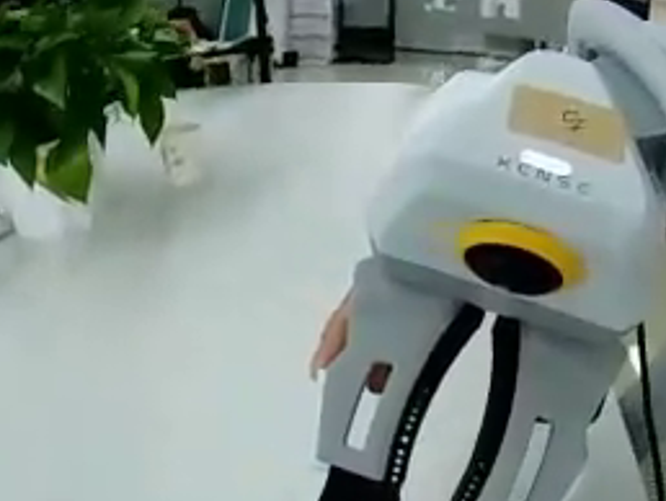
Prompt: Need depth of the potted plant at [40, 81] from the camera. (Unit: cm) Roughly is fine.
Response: The potted plant at [40, 81] lies at roughly 48 cm from the camera.

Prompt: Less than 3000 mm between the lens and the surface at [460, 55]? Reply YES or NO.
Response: NO

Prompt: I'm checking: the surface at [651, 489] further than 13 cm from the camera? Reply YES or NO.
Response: YES

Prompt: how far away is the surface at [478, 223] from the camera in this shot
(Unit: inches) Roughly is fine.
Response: The distance from the camera to the surface at [478, 223] is 4 in.

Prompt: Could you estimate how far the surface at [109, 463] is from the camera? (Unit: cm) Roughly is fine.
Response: The surface at [109, 463] is at a depth of 31 cm.

